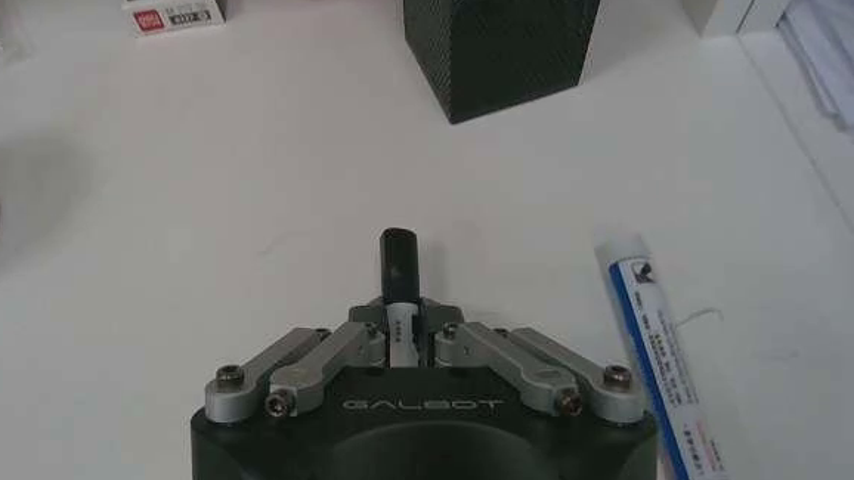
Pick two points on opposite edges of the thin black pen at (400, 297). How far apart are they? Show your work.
Physical span ≈ 1.3 cm
Endpoints: (381, 297), (418, 297)
Span in the image = 418 - 381 = 37 px
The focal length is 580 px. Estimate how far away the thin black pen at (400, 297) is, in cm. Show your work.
Depth = focal length · physical span / span in the image = 580 · 1.3 / 37 = 20.4 cm
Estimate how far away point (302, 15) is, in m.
0.36
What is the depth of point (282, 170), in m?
0.29
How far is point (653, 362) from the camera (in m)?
0.21
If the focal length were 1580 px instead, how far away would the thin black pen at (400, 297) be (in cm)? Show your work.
Depth = focal length · physical span / span in the image = 1580 · 1.3 / 37 = 55.5 cm
